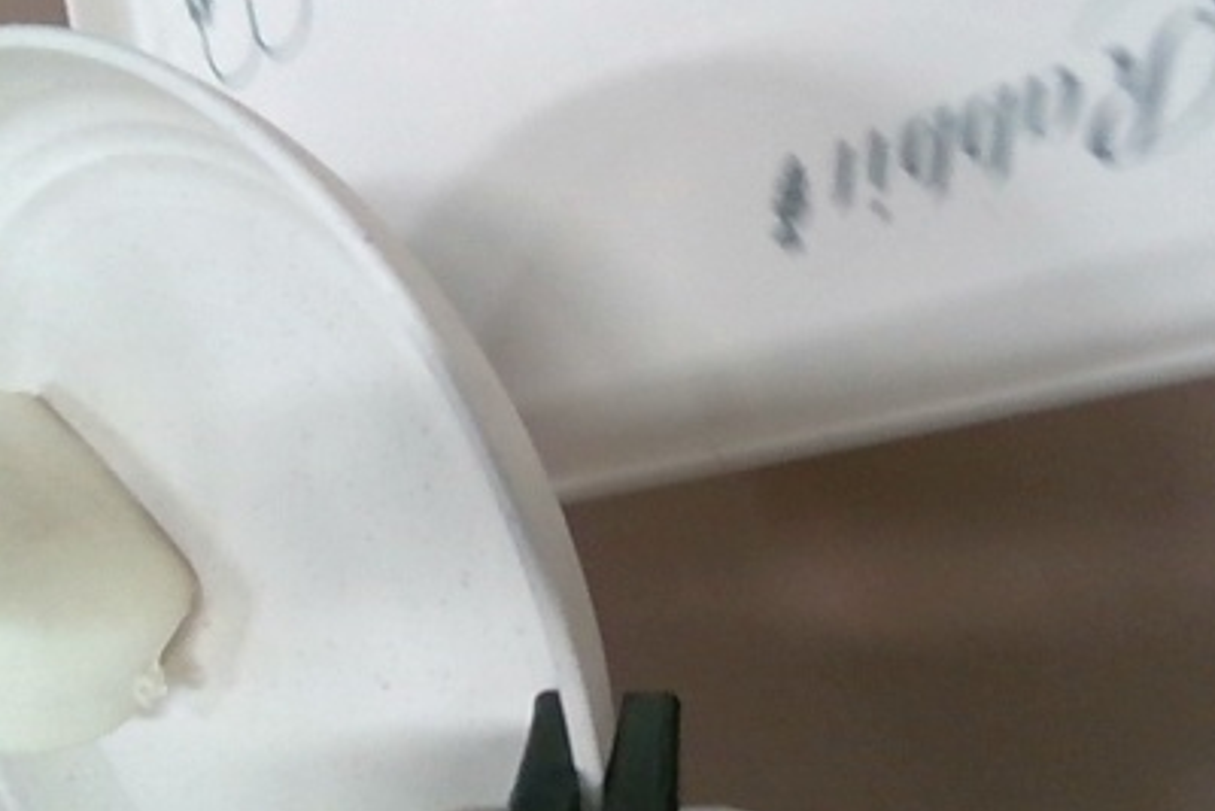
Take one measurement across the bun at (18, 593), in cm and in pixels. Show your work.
Real size ≈ 6.3 cm
Opposite edges: (4, 393), (29, 750)
Size in the image = √((29 - 4)² + (750 - 393)²) = 358 px
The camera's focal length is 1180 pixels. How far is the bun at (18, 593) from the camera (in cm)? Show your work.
Distance from the camera = focal length · real size / size in the image = 1180 · 6.3 / 358 = 20.8 cm
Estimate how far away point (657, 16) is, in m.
0.235
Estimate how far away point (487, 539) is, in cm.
17.4
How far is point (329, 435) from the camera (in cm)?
18.7
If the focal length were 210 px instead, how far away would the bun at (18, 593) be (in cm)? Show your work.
Distance from the camera = focal length · real size / size in the image = 210 · 6.3 / 358 = 3.7 cm
